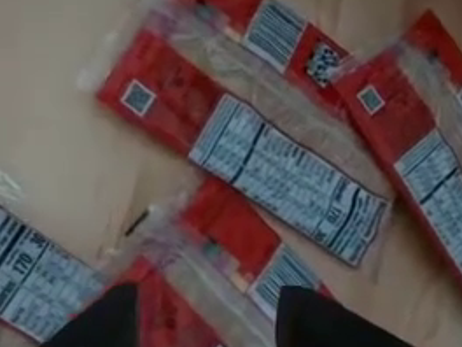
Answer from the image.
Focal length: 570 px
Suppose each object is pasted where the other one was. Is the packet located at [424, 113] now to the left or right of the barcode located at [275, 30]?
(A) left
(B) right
(A) left
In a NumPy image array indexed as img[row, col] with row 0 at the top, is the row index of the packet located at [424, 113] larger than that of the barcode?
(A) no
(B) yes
(B) yes
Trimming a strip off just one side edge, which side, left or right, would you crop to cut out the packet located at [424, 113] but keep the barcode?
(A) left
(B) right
(B) right
